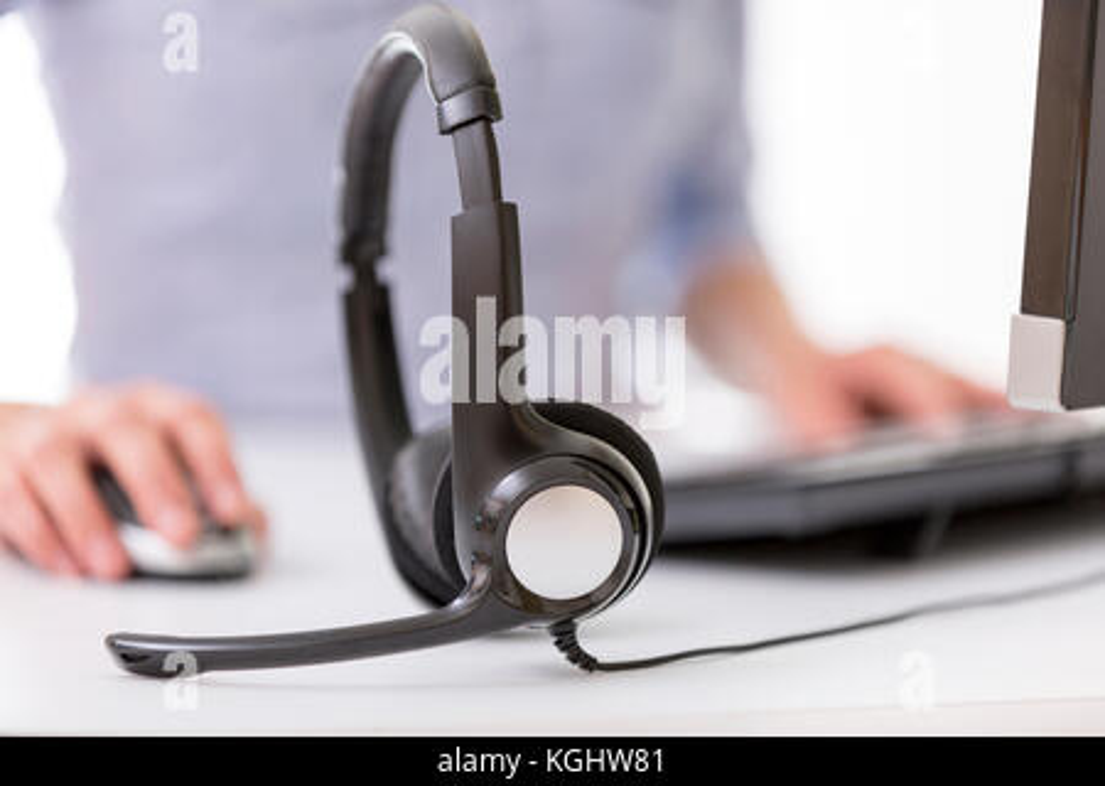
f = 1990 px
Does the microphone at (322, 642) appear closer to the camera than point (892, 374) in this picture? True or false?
True
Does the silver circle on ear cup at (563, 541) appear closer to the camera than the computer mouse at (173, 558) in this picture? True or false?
True
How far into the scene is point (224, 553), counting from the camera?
0.728 m
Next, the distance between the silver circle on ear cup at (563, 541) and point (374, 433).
0.126 m
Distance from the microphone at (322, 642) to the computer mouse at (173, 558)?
0.143 m
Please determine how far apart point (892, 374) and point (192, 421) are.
0.333 m
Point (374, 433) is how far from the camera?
0.704 m
